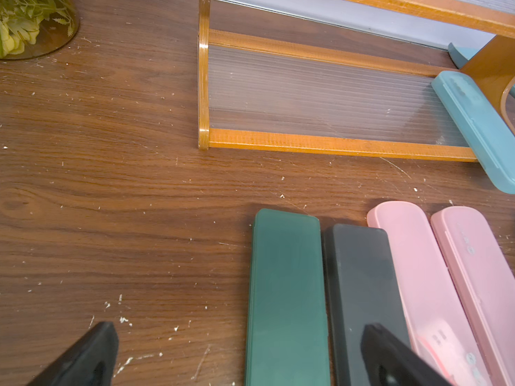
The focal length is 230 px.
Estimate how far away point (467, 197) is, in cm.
35.2
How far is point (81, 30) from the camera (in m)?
0.323
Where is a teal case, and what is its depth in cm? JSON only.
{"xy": [286, 340], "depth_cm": 19.9}
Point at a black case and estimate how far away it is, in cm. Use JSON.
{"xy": [362, 288], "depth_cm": 23.2}
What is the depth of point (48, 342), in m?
0.186
